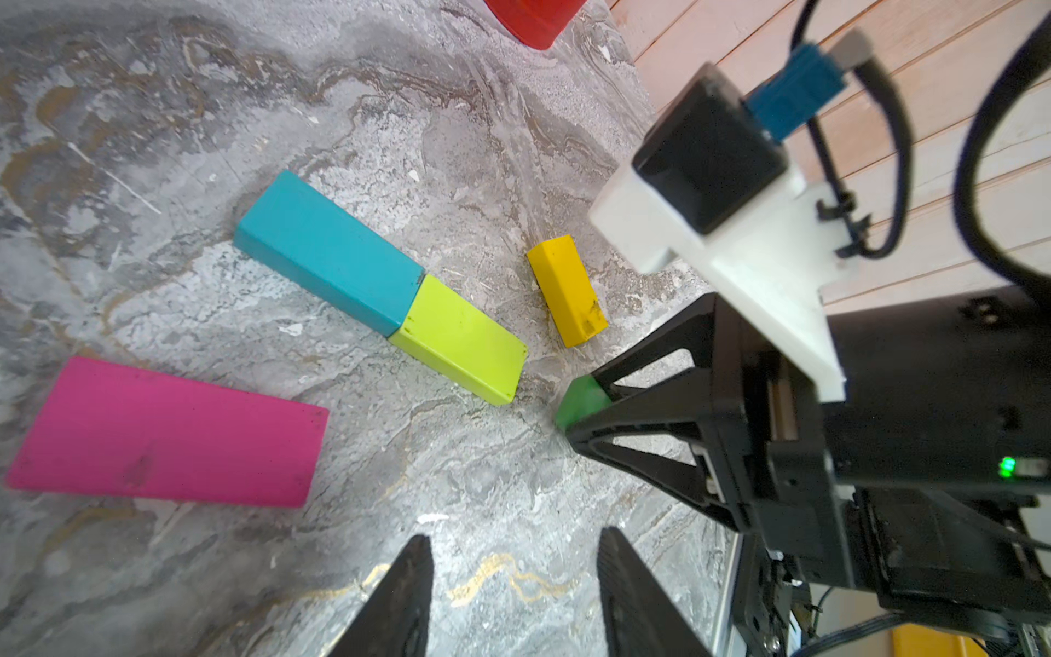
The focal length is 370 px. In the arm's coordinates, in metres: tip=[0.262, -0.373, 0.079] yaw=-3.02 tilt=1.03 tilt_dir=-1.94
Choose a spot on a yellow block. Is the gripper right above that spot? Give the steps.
Yellow block: at (556, 263)
Spot straight below the gripper: (414, 530)
Gap right in the image: about 0.064 m
Gap up in the image: about 0.127 m
Image right, in the arm's axes = (cos(yaw), sin(yaw)) = (cos(-3.02), sin(-3.02)) = (-0.993, -0.121)
Image up, in the arm's axes = (-sin(yaw), cos(yaw)) = (0.121, -0.993)
Move = gap right * image right + gap up * image up = 0.064 * (-0.993, -0.121) + 0.127 * (0.121, -0.993) = (-0.048, -0.134) m
Goal = tip + move = (0.262, -0.373) + (-0.048, -0.134) = (0.214, -0.507) m
Length of the move = sqrt((-0.048)^2 + (-0.134)^2) = 0.142 m
Lined up (within 0.02 m)? 0.142 >= 0.02, so no
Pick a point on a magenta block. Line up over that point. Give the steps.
Magenta block: at (133, 432)
Spot straight below the gripper: (414, 530)
Gap right in the image: about -0.085 m
Gap up in the image: about 0.024 m
Image right, in the arm's axes = (cos(yaw), sin(yaw)) = (cos(-3.02), sin(-3.02)) = (-0.993, -0.121)
Image up, in the arm's axes = (-sin(yaw), cos(yaw)) = (0.121, -0.993)
Move = gap right * image right + gap up * image up = -0.085 * (-0.993, -0.121) + 0.024 * (0.121, -0.993) = (0.087, -0.014) m
Goal = tip + move = (0.262, -0.373) + (0.087, -0.014) = (0.349, -0.387) m
Length of the move = sqrt(0.087^2 + (-0.014)^2) = 0.088 m
Lined up before moving (within 0.02 m)? 0.088 >= 0.02, so no
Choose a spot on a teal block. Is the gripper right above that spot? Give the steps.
Teal block: at (297, 231)
Spot straight below the gripper: (414, 530)
Gap right in the image: about -0.062 m
Gap up in the image: about 0.090 m
Image right, in the arm's axes = (cos(yaw), sin(yaw)) = (cos(-3.02), sin(-3.02)) = (-0.993, -0.121)
Image up, in the arm's axes = (-sin(yaw), cos(yaw)) = (0.121, -0.993)
Move = gap right * image right + gap up * image up = -0.062 * (-0.993, -0.121) + 0.090 * (0.121, -0.993) = (0.072, -0.082) m
Goal = tip + move = (0.262, -0.373) + (0.072, -0.082) = (0.334, -0.455) m
Length of the move = sqrt(0.072^2 + (-0.082)^2) = 0.109 m
Lined up (within 0.02 m)? 0.109 >= 0.02, so no
